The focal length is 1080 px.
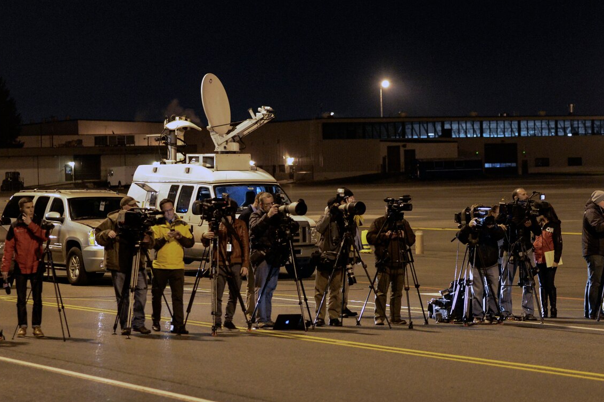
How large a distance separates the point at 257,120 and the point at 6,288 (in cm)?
1528

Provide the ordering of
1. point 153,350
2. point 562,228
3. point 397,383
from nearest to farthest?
point 397,383, point 153,350, point 562,228

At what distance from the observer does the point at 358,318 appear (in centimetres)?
1560

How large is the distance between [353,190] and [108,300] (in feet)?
185

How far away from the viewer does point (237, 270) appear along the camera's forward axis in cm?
1466

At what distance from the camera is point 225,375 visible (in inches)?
426

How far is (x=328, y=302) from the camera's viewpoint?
15345 mm

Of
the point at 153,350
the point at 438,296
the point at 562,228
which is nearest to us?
the point at 153,350

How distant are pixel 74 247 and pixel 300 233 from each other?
4.60 meters

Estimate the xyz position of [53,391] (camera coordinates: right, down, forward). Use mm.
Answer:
(-2295, 1759, 9877)

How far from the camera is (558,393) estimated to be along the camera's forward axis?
9.91 meters

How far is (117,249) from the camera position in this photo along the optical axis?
13.9 meters

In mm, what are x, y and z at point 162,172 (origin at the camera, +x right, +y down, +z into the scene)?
(-3264, -666, 25218)

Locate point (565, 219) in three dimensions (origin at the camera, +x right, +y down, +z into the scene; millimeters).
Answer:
(9465, 670, 39529)

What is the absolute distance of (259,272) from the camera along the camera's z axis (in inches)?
593

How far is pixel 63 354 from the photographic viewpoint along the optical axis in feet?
40.1

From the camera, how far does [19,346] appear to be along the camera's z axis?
13.0m

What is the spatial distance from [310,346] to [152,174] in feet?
43.5

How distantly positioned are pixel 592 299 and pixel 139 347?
717cm

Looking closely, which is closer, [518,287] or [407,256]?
[407,256]

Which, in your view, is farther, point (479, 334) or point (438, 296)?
point (438, 296)

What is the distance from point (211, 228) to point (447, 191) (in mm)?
52731
